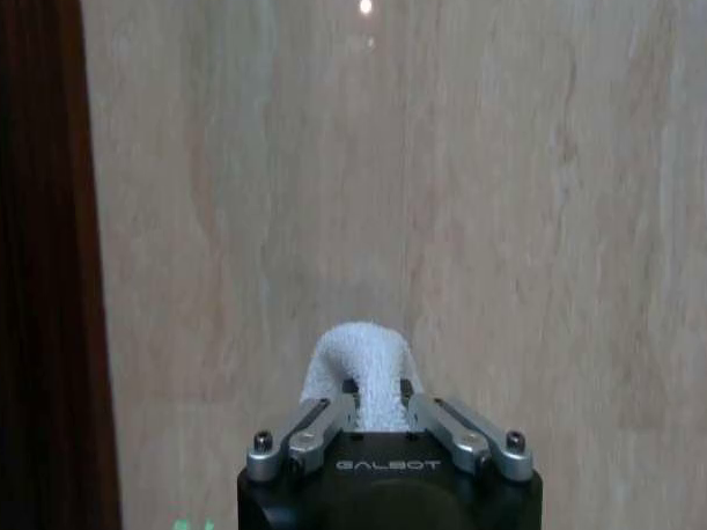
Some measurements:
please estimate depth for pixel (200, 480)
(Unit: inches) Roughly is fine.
Approx. 13 inches
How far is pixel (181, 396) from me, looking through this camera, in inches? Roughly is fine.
Approx. 13 inches
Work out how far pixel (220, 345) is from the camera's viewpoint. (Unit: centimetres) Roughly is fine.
Approx. 32 centimetres
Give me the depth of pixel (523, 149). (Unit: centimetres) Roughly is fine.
Approx. 30 centimetres
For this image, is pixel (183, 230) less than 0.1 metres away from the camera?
Nope
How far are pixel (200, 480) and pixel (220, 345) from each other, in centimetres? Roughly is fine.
Approx. 10 centimetres
